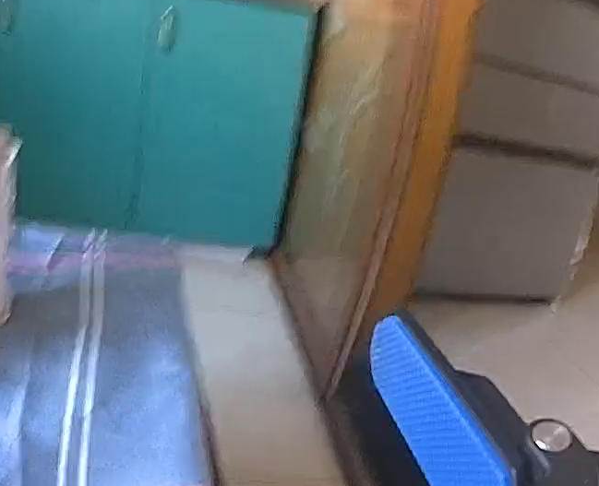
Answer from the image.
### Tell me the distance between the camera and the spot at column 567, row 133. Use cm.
166

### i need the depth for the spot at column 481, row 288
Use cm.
178

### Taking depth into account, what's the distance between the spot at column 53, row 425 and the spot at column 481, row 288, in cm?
160

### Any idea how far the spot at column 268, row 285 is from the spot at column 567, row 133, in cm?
105

